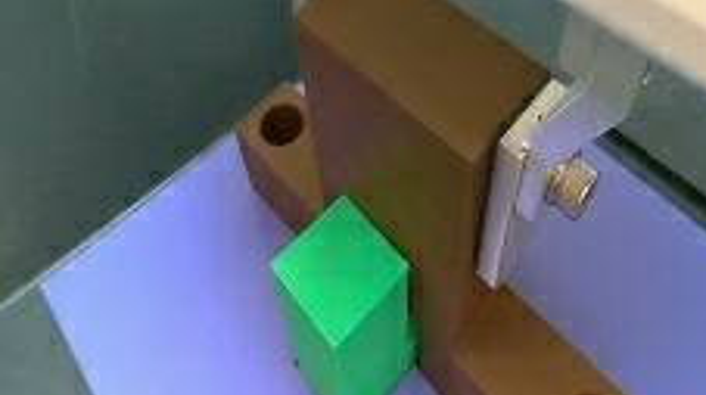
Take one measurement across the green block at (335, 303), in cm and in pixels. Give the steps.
Actual size ≈ 6.3 cm
Endpoints: (286, 248), (403, 377)
Size in the image = √((403 - 286)² + (377 - 248)²) = 174 px
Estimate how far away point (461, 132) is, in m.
0.108
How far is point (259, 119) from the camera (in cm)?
21.4
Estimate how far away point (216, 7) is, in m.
0.293
